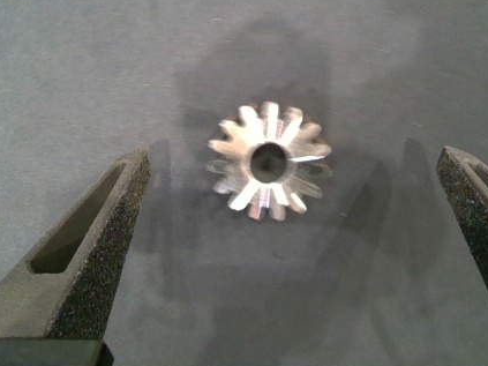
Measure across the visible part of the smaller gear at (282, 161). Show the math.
Physical size ≈ 3.9 cm
Opposite edges: (217, 158), (325, 163)
Size in the image = √((325 - 217)² + (163 - 158)²) = 108 px
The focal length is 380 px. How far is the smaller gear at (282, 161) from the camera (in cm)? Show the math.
Depth = focal length × physical size / size in the image = 380 × 3.9 / 108 = 13.7 cm
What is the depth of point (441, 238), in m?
0.16
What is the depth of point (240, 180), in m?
0.13
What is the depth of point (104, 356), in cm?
6.3
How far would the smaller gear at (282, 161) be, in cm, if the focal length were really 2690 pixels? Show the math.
Depth = focal length × physical size / size in the image = 2690 × 3.9 / 108 = 97.1 cm
